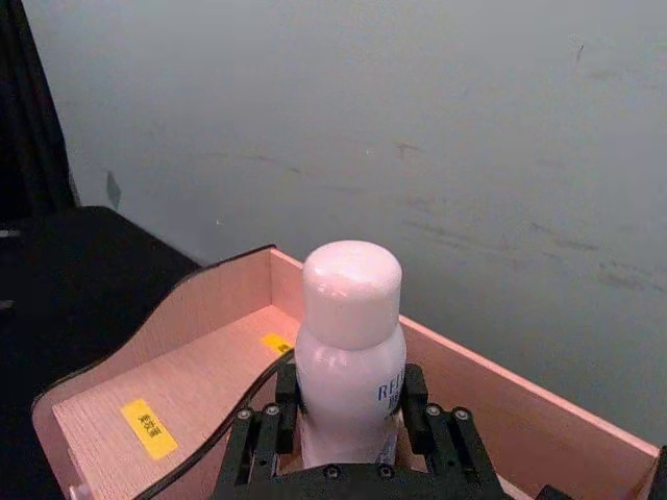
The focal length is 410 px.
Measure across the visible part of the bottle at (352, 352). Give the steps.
True size ≈ 3.8 cm
Edge pixels: (295, 356), (405, 350)
Apparent size = sqrt((405 - 295)^2 + (356 - 350)^2) = 110 px
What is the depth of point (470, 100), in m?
0.270
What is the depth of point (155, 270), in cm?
58.4
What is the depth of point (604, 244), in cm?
24.4
